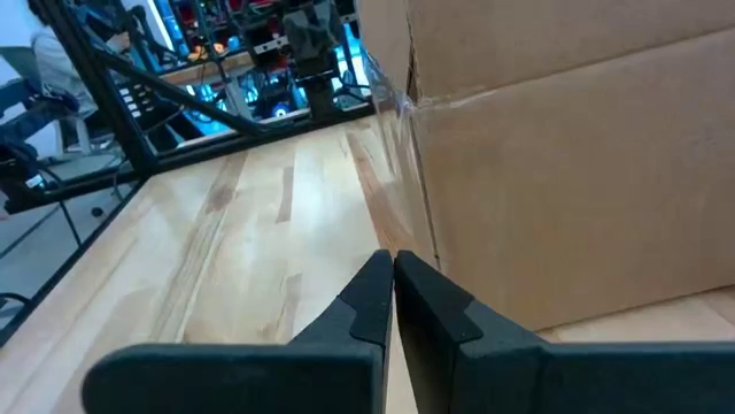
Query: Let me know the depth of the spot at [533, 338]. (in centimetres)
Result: ~6.1 centimetres
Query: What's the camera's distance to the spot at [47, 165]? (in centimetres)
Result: ~67.7 centimetres
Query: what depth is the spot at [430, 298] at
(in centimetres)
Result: ~7.5 centimetres
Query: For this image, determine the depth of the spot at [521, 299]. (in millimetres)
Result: ~213 millimetres
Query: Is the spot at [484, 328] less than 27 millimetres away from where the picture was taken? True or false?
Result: false
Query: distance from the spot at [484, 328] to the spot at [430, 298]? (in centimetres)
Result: ~1.4 centimetres
